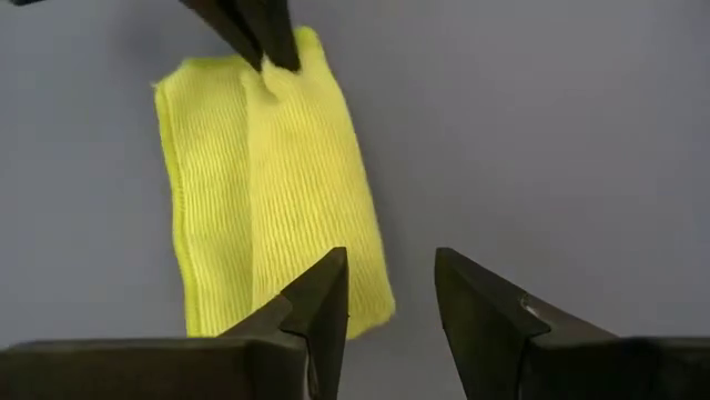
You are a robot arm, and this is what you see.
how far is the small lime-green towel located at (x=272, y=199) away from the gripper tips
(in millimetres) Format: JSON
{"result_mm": 67}
